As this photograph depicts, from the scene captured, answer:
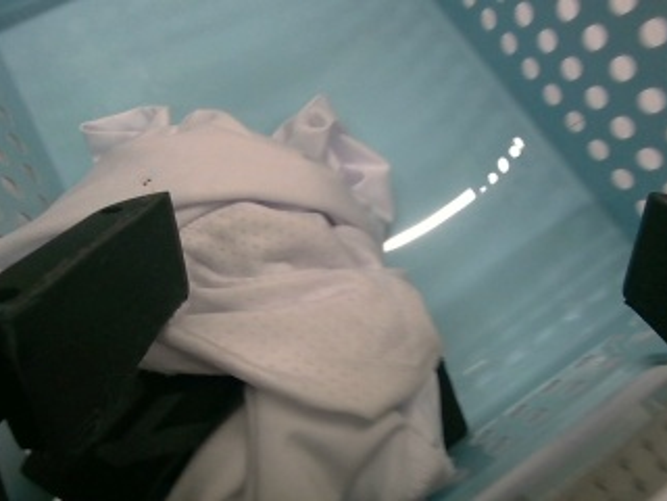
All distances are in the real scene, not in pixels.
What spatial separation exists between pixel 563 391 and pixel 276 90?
17.0 centimetres

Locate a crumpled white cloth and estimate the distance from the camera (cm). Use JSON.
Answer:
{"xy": [286, 303], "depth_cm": 9.4}

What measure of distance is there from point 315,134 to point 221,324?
9.0 cm

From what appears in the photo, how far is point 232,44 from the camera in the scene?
0.715ft

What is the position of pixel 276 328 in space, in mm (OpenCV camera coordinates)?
(-11, 15, 90)

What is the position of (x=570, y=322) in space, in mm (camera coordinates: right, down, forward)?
(94, 29, 172)

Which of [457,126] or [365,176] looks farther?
[457,126]

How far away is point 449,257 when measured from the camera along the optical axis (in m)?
0.18

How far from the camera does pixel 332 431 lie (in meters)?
0.09

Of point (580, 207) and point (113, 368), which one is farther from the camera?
point (580, 207)

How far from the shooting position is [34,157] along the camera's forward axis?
0.624ft

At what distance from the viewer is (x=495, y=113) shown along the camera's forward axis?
20.0 centimetres

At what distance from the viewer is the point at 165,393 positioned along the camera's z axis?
0.10 metres

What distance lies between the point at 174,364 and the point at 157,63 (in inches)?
6.69

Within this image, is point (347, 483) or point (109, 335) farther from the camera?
point (347, 483)

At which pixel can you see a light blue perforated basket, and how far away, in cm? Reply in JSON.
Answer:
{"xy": [599, 126], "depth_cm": 16.5}

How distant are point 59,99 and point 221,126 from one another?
0.13 m

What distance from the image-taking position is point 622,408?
9.8 cm

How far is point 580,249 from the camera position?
180 millimetres
